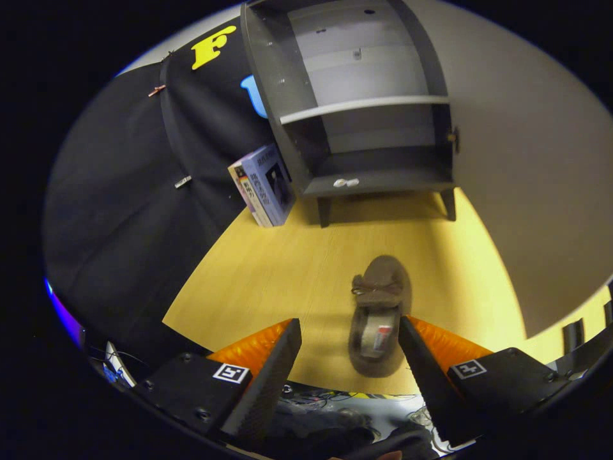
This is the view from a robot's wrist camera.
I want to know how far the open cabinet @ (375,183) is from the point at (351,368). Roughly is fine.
About 40 cm.
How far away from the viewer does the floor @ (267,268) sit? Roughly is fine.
About 50 cm.
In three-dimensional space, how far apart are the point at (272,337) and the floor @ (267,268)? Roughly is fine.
About 39 cm.
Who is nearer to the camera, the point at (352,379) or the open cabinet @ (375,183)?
The point at (352,379).
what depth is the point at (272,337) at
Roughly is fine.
About 11 cm.
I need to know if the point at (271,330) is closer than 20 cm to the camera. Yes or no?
Yes.
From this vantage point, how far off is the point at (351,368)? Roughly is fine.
About 24 cm.
